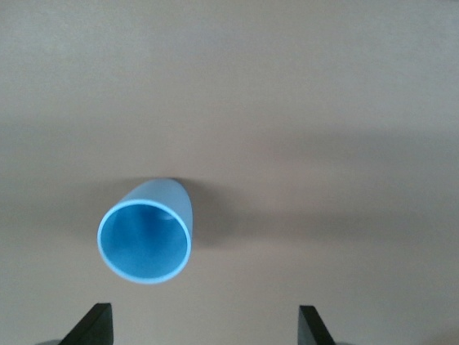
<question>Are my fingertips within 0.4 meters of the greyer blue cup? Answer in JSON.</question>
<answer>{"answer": true}</answer>
